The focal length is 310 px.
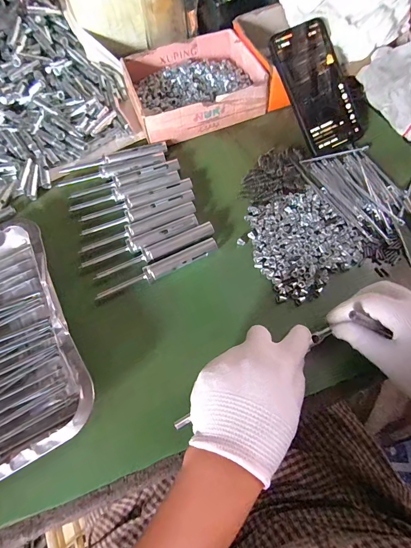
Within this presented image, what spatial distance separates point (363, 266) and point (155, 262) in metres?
0.23

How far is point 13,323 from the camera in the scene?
347mm

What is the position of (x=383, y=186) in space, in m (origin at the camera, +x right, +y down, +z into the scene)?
(0.218, -0.107, 0.383)

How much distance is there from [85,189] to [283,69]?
29.1 cm

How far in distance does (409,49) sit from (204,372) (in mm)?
450

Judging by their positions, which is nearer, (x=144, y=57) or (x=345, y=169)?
(x=345, y=169)

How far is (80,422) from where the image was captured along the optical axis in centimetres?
27.2

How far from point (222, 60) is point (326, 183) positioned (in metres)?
0.26

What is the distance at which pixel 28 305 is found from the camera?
1.158ft

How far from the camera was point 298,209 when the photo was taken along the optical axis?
37.7cm

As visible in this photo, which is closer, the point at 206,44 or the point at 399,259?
the point at 399,259

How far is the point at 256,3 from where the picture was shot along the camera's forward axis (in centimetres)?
46.1

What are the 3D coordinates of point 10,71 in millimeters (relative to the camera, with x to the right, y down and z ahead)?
(-288, -300, 463)

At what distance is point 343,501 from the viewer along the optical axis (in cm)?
35.2

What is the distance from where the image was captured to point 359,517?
0.34 meters

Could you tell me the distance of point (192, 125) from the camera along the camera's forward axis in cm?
41.5

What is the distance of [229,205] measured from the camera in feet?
1.29

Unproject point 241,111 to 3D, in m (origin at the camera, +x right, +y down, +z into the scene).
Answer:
(0.050, -0.222, 0.428)

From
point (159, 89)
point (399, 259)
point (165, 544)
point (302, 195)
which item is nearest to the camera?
point (165, 544)

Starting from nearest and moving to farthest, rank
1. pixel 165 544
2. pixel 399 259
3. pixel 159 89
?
pixel 165 544 < pixel 399 259 < pixel 159 89

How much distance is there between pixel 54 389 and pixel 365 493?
1.195ft

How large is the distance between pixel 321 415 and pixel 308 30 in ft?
1.59
